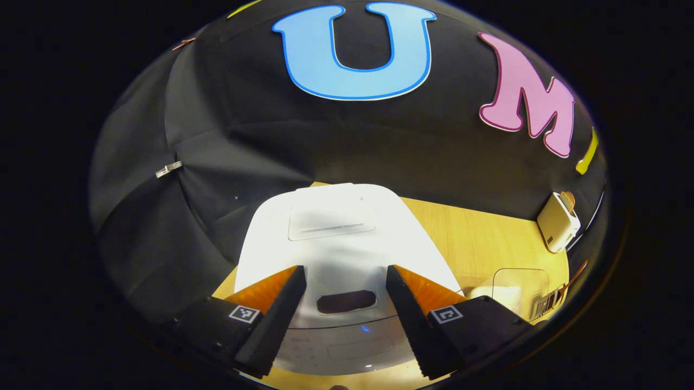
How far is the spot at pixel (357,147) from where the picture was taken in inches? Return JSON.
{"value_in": 16.2}
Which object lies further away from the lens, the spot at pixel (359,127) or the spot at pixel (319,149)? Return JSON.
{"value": "spot at pixel (319,149)"}
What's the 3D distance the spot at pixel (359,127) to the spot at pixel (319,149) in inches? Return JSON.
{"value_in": 5.6}
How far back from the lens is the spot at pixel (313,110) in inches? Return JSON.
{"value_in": 13.6}
